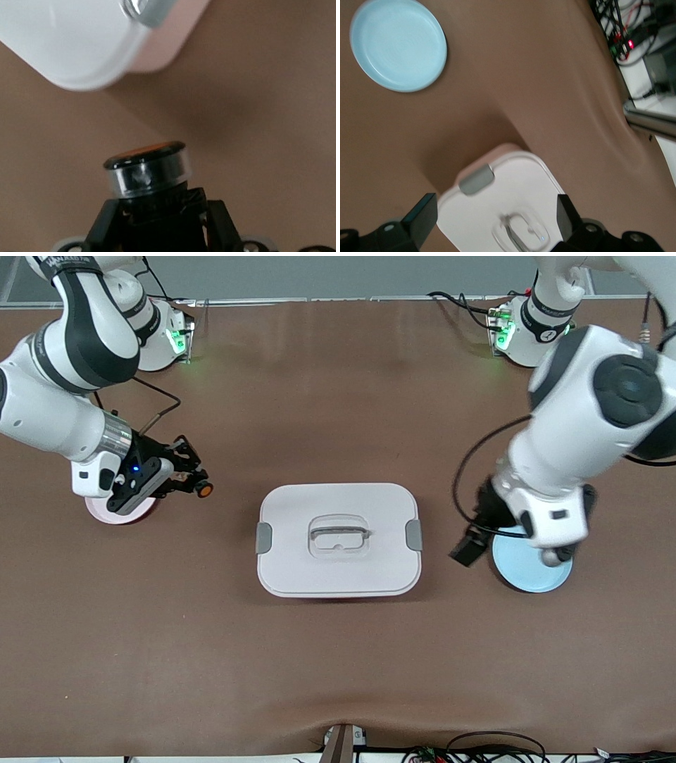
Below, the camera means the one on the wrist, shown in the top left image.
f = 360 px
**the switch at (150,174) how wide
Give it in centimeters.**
1.8

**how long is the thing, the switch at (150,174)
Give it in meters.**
0.032

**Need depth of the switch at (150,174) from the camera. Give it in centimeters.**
13.6

